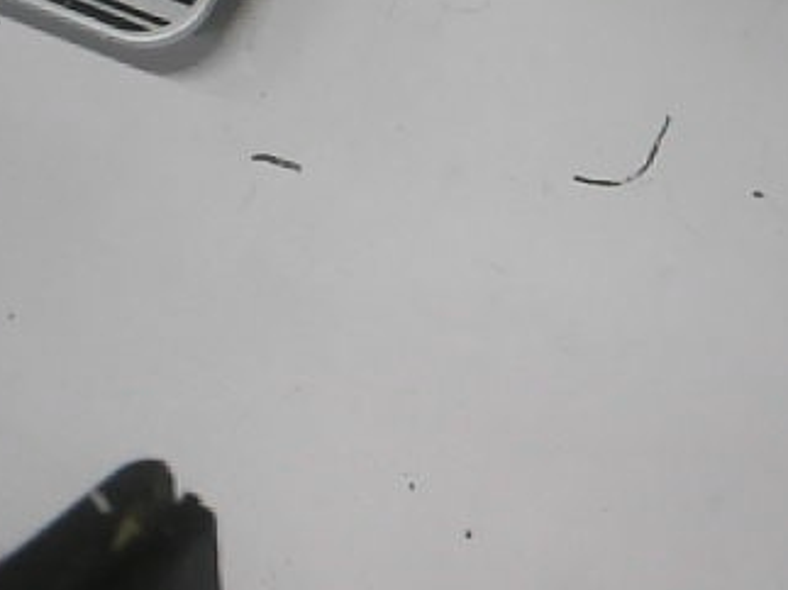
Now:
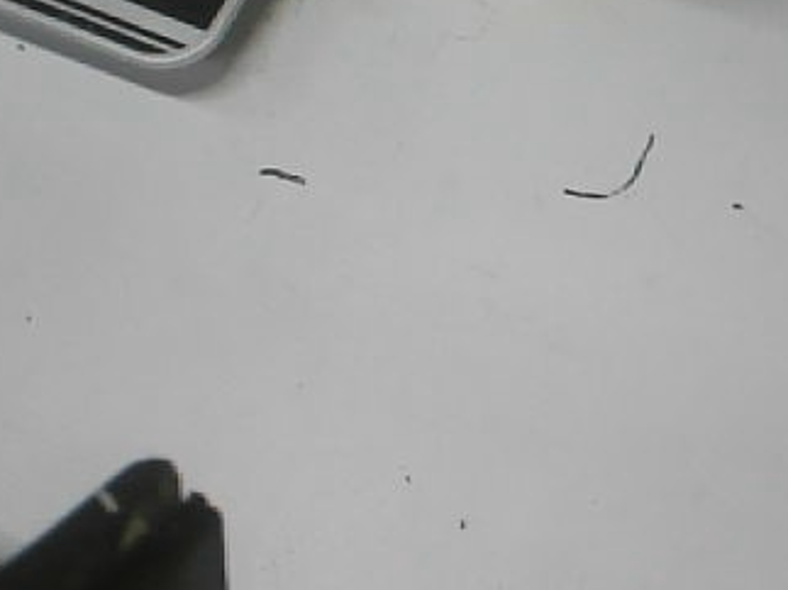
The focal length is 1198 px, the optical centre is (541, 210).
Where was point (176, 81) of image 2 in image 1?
[160, 60]
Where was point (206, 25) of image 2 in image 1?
[191, 0]
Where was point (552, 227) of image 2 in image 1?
[561, 217]
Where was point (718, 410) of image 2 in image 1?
[734, 414]
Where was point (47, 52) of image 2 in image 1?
[23, 26]
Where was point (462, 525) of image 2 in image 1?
[467, 534]
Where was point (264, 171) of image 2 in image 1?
[256, 157]
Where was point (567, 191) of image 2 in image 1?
[577, 178]
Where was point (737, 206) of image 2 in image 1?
[757, 194]
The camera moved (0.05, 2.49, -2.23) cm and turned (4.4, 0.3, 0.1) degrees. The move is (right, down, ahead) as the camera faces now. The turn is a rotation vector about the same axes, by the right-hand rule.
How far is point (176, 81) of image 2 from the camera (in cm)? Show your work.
Match in image 1: (160, 60)
Lens distortion: small
Corrected for the turn = (160, 60) rotated by (-4.4, -0.3, -0.1) degrees = (155, 153)
Parallax in y = 153 - 81 = 72 px
Pixels from centre = 153 - 210 = -57 px
Depth = (focal length * move down - pixels from centre * move ahead) / parallax = (1198 * 2.49 - (-57) * (-2.23)) / 72 = (2983.02 - 127.11) / 72 = 2855.91 / 72 = 39.7 cm
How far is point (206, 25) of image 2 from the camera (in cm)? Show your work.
Match in image 1: (191, 0)
Lens distortion: small
Corrected for the turn = (191, 0) rotated by (-4.4, -0.3, -0.1) degrees = (188, 94)
Parallax in y = 94 - 25 = 69 px
Pixels from centre = 94 - 210 = -116 px
Depth = (focal length * move down - pixels from centre * move ahead) / parallax = (1198 * 2.49 - (-116) * (-2.23)) / 69 = (2983.02 - 258.68) / 69 = 2724.34 / 69 = 39.5 cm
